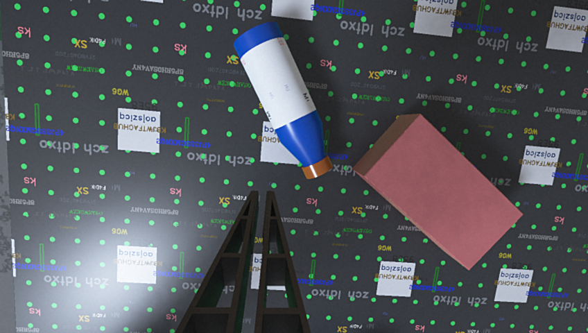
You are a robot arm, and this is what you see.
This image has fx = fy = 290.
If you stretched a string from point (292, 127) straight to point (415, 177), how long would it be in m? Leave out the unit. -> 0.13
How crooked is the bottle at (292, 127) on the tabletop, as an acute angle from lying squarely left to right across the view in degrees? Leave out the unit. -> 65
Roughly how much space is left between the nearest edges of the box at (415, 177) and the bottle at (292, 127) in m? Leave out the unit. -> 0.03
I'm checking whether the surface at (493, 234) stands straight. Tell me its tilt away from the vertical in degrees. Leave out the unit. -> 90
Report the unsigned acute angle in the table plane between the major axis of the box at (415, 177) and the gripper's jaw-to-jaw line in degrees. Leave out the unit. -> 40
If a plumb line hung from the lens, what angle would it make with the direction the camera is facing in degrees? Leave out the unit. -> 9
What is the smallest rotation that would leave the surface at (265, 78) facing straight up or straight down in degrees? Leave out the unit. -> 26
